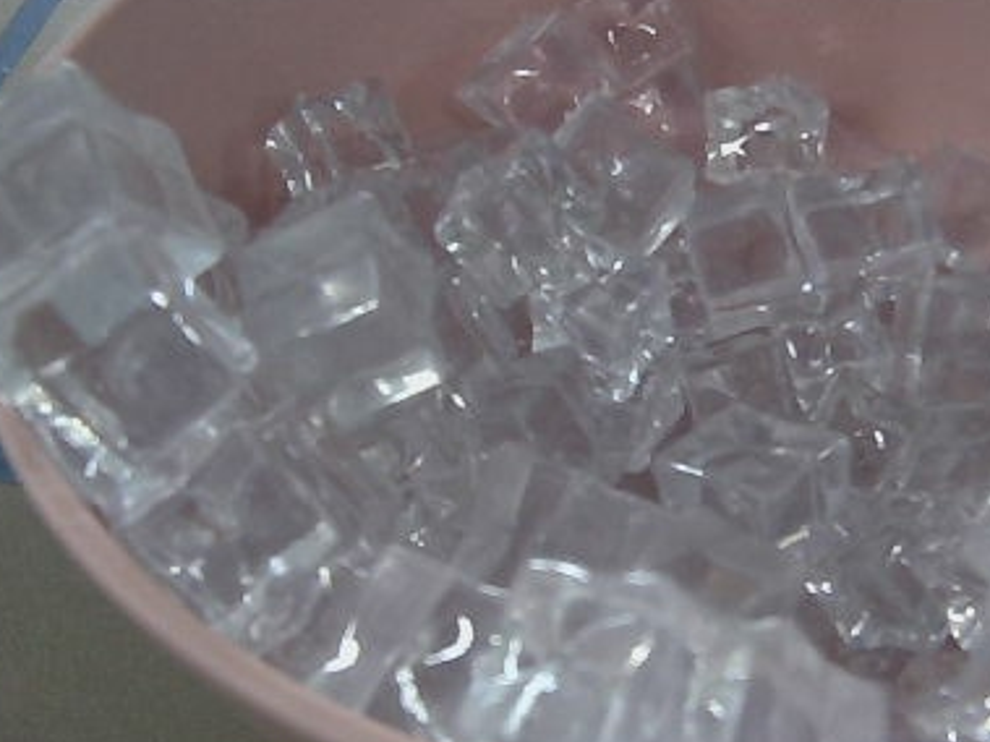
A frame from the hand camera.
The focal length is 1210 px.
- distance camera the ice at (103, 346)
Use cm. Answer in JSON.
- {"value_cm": 13.1}
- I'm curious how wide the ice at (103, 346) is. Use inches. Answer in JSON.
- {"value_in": 1.1}
